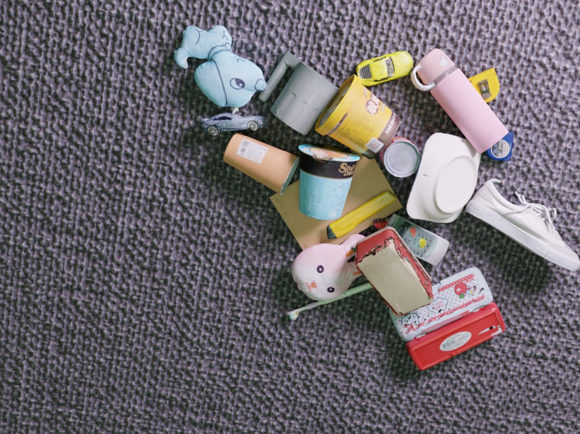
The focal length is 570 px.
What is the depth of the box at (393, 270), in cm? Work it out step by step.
Opposite edges: (366, 236), (421, 307)
Real size across the line of sight ≈ 16.7 cm
Size in pixels = sqrt((421 - 366)^2 + (307 - 236)^2) = 90 px
Distance = focal length * real size / size in pixels = 570 * 16.7 / 90 = 105.8 cm
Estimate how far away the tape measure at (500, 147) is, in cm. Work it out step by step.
Opposite edges: (487, 155), (514, 133)
Real size across the line of sight ≈ 6.6 cm
Size in pixels = sqrt((514 - 487)^2 + (155 - 133)^2) = 35 px
Distance = focal length * real size / size in pixels = 570 * 6.6 / 35 = 107.5 cm
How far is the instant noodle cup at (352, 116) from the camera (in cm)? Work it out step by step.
Opposite edges: (332, 100), (391, 139)
Real size across the line of sight ≈ 12.6 cm
Size in pixels = sqrt((391 - 332)^2 + (139 - 100)^2) = 71 px
Distance = focal length * real size / size in pixels = 570 * 12.6 / 71 = 101.2 cm
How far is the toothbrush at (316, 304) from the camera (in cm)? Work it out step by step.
Opposite edges: (287, 317), (370, 284)
Real size across the line of sight ≈ 17.6 cm
Size in pixels = sqrt((370 - 287)^2 + (317 - 284)^2) = 89 px
Distance = focal length * real size / size in pixels = 570 * 17.6 / 89 = 112.7 cm
